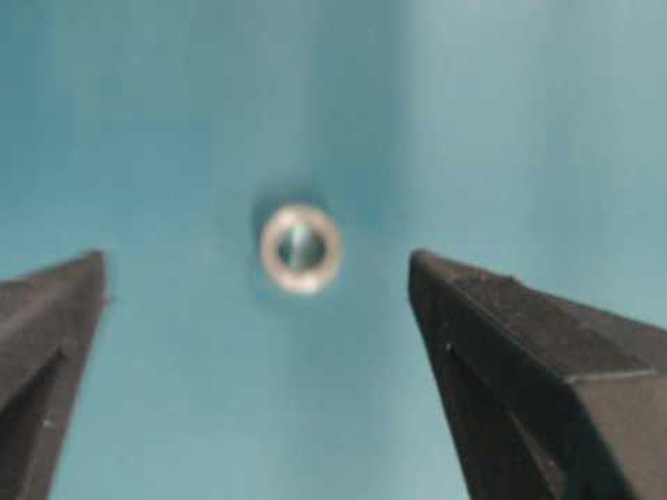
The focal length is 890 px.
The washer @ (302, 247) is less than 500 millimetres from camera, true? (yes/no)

Yes

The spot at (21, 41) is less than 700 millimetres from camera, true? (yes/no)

Yes

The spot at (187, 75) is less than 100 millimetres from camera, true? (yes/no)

No

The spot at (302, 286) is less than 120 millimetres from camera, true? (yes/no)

No

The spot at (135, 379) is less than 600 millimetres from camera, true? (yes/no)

Yes

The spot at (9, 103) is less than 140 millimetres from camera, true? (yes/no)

No

